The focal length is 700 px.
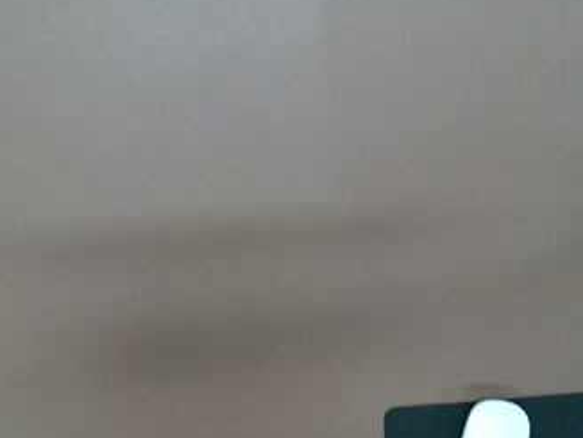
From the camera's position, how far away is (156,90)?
0.550 meters

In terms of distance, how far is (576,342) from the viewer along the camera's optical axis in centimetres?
62.6

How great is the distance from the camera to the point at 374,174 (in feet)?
1.901

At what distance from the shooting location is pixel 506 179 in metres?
0.591

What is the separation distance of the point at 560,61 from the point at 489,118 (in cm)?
7.0

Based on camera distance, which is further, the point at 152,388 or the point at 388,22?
the point at 152,388

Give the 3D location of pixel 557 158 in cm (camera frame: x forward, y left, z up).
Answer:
(59.1, -21.7, 4.9)

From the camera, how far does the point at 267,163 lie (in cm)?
57.0

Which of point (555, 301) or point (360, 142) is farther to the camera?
point (555, 301)

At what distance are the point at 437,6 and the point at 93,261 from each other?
34.4cm

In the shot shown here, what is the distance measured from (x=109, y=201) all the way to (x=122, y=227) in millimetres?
25

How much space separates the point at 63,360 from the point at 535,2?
485 millimetres

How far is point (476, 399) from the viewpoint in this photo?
0.629 metres

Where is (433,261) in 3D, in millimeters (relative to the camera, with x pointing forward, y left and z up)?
(599, -119, -37)

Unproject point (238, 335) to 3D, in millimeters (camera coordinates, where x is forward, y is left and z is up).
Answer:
(596, 47, -101)

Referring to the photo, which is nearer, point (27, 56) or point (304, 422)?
point (27, 56)

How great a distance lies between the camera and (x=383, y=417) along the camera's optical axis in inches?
24.56

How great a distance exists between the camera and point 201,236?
0.576m

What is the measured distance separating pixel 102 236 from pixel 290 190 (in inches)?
6.33

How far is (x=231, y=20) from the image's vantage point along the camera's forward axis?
545 millimetres

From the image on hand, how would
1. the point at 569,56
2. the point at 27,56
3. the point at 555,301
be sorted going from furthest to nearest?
the point at 555,301 > the point at 569,56 > the point at 27,56

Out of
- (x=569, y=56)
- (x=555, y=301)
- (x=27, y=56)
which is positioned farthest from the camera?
(x=555, y=301)

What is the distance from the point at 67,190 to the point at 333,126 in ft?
0.733
